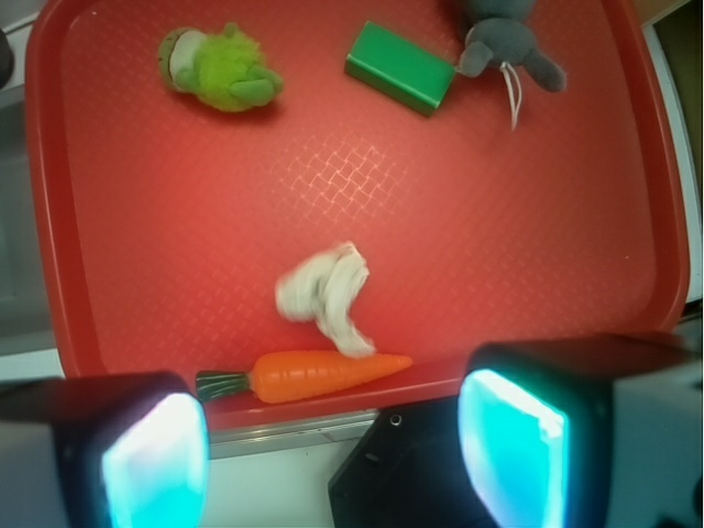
* **the green rectangular block at (389, 63) width (meters):** 0.031
* **the green rectangular block at (389, 63) z distance from camera (meters):** 0.203
* **the green rectangular block at (389, 63) overall length (meters):** 0.059
